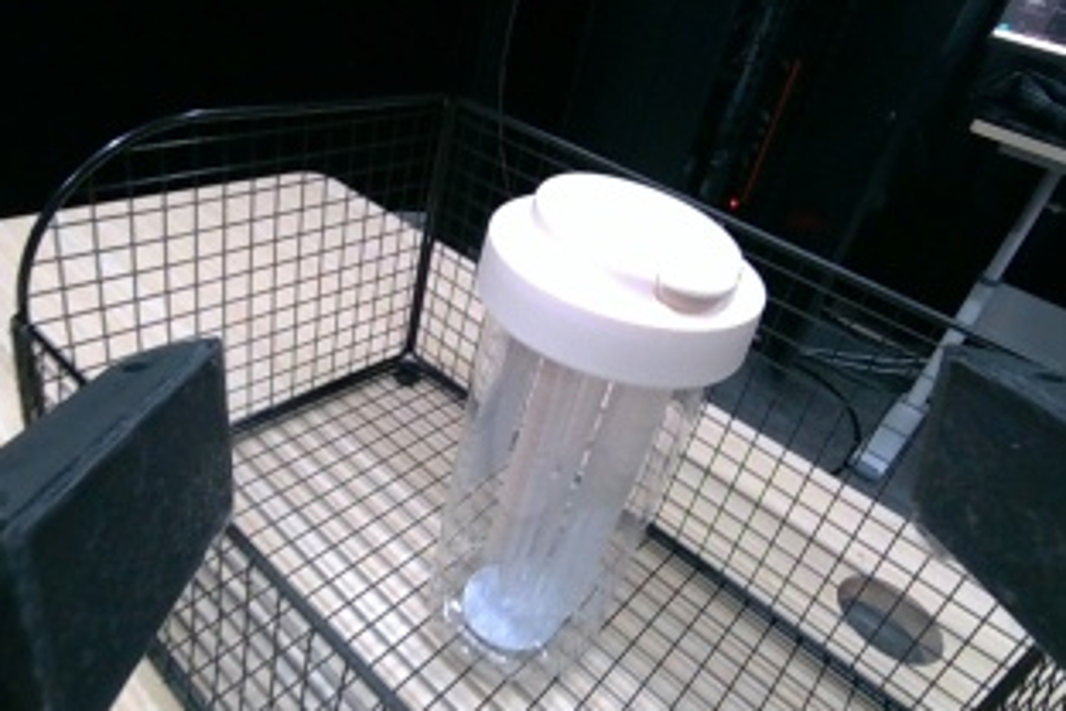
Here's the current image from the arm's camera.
> For a 0.2 m opening, is the white lid narrow enough? Answer yes or no.
yes
